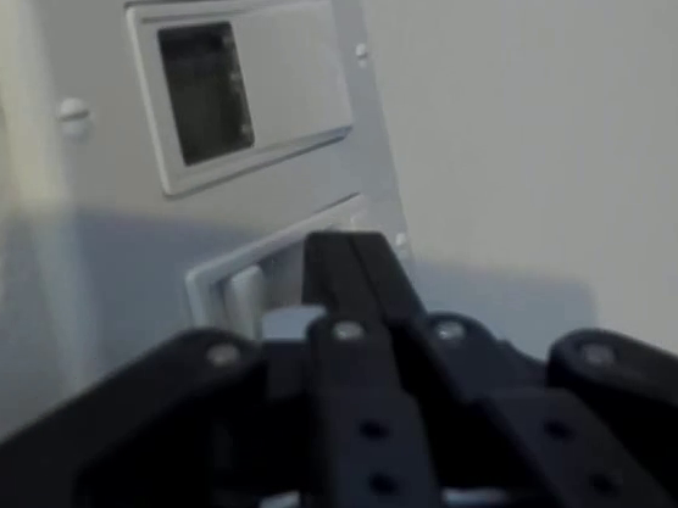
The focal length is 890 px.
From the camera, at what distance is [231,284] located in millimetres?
158

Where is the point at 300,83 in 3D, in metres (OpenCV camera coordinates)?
(-0.008, -0.035, 0.182)

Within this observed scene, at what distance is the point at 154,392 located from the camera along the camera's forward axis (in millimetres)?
110

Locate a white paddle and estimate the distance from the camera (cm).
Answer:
[294, 66], 18.1 cm

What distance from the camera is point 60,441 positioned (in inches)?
3.91

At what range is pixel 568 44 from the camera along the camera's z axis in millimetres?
381

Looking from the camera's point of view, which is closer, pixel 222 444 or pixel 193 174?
pixel 222 444

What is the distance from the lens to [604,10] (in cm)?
43.6

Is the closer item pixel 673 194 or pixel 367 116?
pixel 367 116

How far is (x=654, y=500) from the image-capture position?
0.311 ft

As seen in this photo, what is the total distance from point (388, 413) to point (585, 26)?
0.338 metres

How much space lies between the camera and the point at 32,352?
0.418 feet

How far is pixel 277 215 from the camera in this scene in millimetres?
174

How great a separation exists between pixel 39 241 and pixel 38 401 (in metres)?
0.024

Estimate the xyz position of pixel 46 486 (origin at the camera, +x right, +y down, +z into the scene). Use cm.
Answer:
(-3.1, 2.5, 9.2)

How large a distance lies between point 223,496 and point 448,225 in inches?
5.88

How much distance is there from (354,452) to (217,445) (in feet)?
0.098

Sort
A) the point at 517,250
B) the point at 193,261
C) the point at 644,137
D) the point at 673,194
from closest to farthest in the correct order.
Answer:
the point at 193,261 → the point at 517,250 → the point at 644,137 → the point at 673,194
